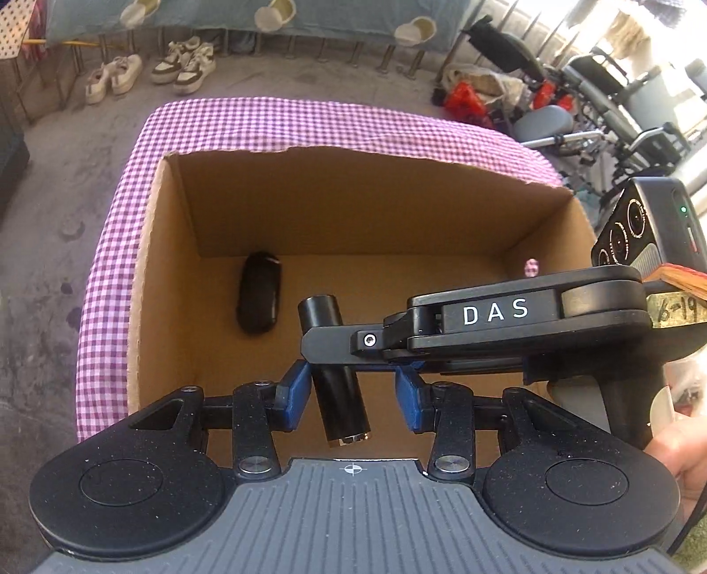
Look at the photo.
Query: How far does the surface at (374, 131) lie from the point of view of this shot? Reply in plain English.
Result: The camera is separated from the surface at (374, 131) by 347 millimeters.
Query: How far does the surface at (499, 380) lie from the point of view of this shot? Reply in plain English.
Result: The camera is separated from the surface at (499, 380) by 260 millimeters.
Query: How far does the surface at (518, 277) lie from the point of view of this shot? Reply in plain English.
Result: The camera is separated from the surface at (518, 277) by 293 millimeters.
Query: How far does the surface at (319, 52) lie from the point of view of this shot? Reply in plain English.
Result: The camera is separated from the surface at (319, 52) by 1151 millimeters.
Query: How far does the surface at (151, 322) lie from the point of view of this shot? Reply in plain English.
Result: The camera is separated from the surface at (151, 322) by 125 millimeters.
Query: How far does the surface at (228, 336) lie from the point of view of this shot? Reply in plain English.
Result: The camera is separated from the surface at (228, 336) by 216 millimeters.
